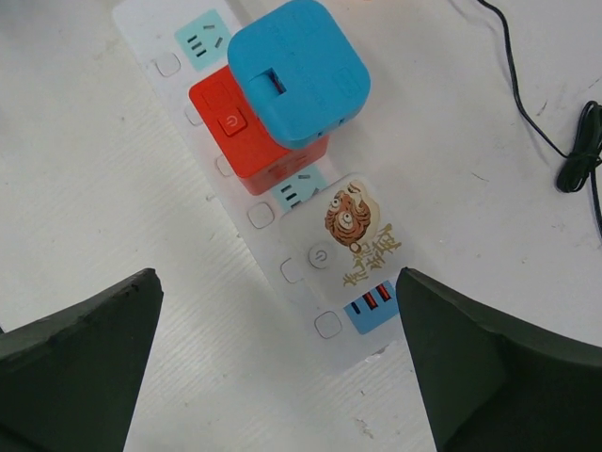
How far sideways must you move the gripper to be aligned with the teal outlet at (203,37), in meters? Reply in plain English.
The lateral shift required before the jaws line up with the teal outlet at (203,37) is 0.053 m left.
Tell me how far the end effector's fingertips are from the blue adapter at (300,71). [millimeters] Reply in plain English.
The blue adapter at (300,71) is located 106 mm from the end effector's fingertips.
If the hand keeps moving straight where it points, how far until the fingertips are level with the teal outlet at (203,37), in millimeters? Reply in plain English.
The teal outlet at (203,37) lies ahead of the gripper tips, along the gripper axis, by 195 mm.
